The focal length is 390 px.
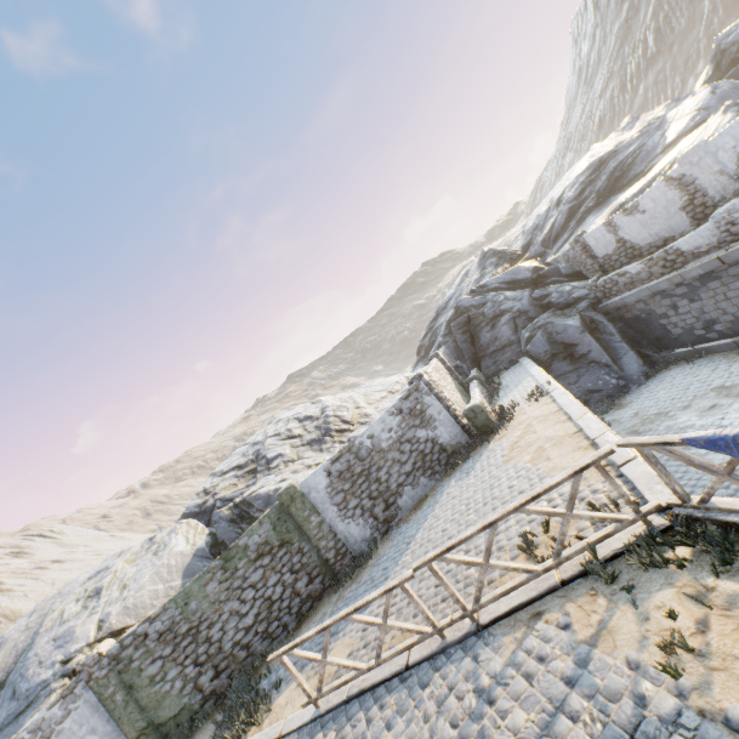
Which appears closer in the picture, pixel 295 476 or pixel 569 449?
pixel 569 449

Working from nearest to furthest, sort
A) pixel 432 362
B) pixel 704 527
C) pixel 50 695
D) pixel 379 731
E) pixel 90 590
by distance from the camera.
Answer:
pixel 704 527 < pixel 379 731 < pixel 50 695 < pixel 90 590 < pixel 432 362

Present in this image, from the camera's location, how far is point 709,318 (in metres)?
14.0

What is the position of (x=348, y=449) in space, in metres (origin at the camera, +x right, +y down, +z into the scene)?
(-0.68, 2.64, 12.86)

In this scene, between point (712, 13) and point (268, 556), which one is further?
point (712, 13)

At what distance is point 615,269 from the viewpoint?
17.6 metres

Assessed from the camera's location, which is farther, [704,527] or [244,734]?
[244,734]

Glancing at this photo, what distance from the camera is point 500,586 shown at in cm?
639

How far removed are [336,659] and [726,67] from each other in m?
40.6

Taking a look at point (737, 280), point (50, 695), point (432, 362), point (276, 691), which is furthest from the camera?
point (432, 362)

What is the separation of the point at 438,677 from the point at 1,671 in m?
16.9

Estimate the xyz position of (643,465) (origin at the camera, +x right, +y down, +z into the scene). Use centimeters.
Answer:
(436, 152, 618)

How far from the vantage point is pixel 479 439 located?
13067 millimetres

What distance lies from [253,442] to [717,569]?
23199 mm

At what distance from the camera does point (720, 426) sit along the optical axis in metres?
11.0

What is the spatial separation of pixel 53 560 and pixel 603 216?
201ft

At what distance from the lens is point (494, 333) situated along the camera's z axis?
21356 millimetres

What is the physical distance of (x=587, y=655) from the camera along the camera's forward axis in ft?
14.3

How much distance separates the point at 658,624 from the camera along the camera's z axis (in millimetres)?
4114

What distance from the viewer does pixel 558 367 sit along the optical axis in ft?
59.8

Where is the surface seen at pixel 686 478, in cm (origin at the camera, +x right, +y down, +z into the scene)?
(837, 288, 1027)

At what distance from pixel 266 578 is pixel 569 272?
65.7 ft

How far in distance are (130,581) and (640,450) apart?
51.8ft
